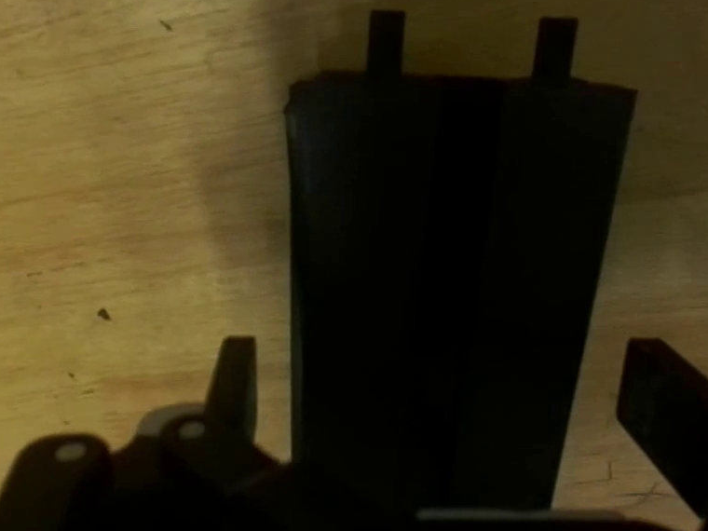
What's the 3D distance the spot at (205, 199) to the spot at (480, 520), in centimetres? About 13.9cm
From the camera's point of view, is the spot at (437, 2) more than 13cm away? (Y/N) Y
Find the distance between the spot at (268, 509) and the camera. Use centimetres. About 8.7cm
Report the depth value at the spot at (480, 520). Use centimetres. About 9.8cm
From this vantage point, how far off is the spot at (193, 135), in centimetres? About 20.1cm
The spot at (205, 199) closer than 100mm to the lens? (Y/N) N
